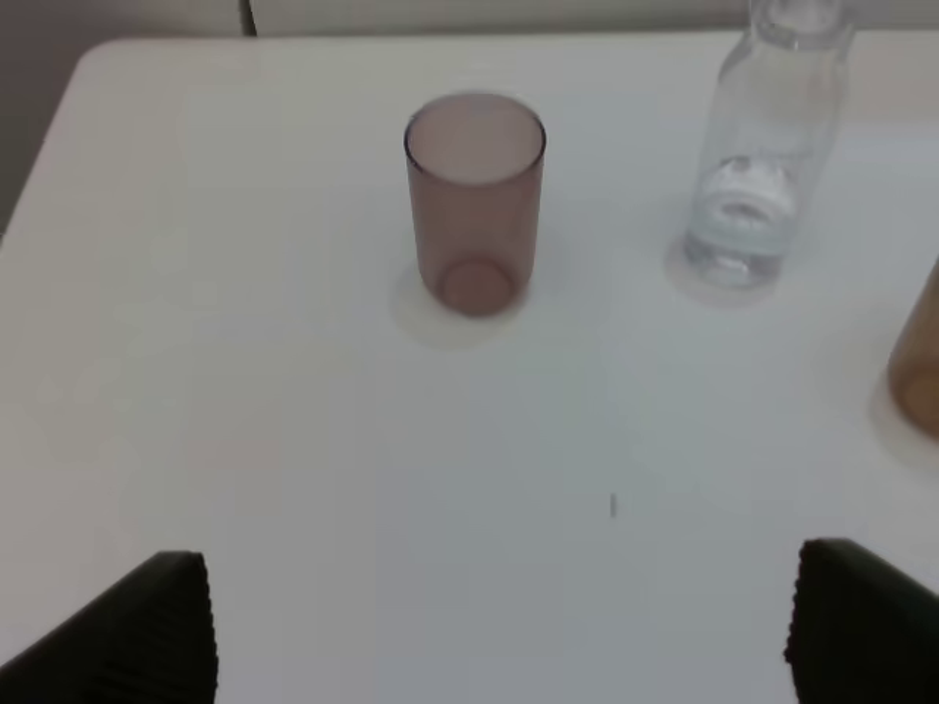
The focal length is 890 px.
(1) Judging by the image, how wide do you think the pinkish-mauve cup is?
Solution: 62 millimetres
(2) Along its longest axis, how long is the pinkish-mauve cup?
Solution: 113 millimetres
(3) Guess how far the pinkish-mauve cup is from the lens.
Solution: 408 millimetres
